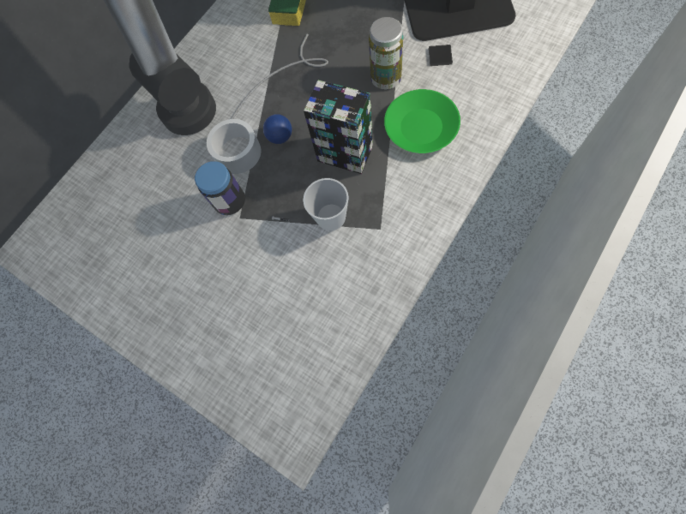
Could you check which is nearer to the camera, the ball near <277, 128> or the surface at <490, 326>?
The ball near <277, 128>.
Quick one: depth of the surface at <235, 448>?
1395 millimetres.
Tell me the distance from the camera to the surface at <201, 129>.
946 millimetres.
